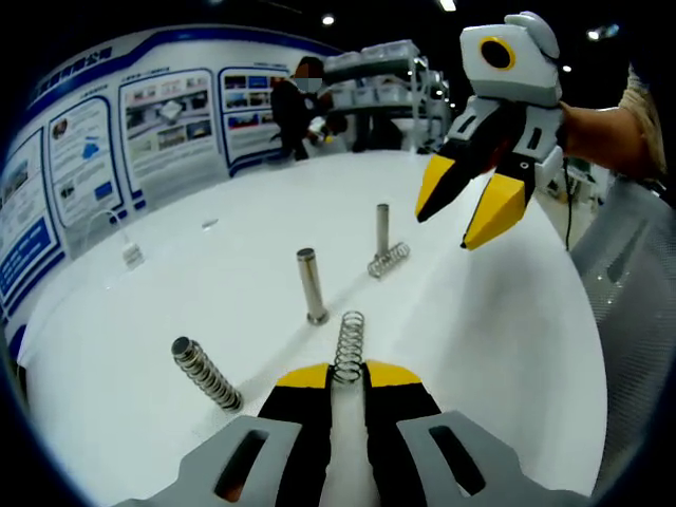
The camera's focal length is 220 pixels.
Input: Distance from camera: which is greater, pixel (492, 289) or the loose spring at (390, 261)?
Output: Probably the loose spring at (390, 261).
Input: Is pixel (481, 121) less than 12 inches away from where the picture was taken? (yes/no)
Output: yes
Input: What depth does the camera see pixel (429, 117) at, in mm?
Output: Estimated at 2529 millimeters.
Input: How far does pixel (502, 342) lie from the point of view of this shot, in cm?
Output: It's 12.3 centimeters away.
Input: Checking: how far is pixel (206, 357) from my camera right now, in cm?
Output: I'd say 8.6 centimeters.
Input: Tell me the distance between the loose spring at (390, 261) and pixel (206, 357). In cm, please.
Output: It comes to 18.3 centimeters.
